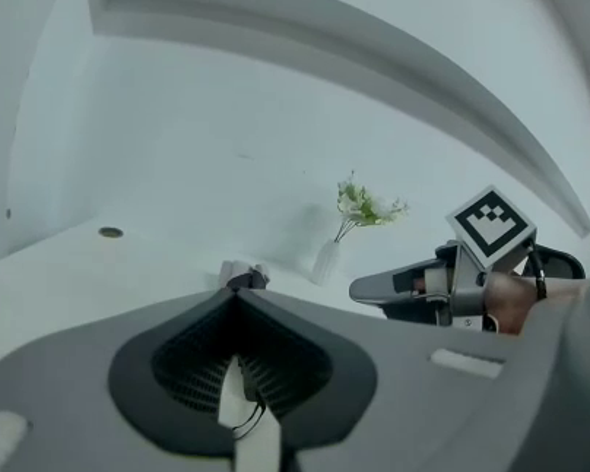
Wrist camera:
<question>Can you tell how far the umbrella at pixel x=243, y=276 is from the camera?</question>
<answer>15.6 in</answer>
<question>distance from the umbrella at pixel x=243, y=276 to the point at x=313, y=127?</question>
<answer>17.9 in</answer>
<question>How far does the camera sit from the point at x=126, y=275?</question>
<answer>13.7 in</answer>
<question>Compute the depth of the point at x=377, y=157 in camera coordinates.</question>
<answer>26.8 in</answer>
